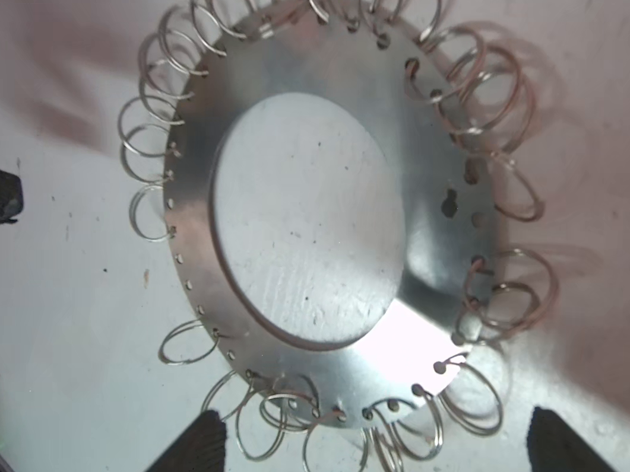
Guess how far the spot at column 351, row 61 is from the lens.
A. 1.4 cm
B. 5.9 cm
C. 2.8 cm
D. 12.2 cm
D.
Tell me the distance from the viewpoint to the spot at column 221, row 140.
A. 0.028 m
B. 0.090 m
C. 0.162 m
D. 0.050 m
C.
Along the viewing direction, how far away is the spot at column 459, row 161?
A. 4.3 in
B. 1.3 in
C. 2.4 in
A.
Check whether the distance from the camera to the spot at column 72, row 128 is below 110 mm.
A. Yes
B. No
B.
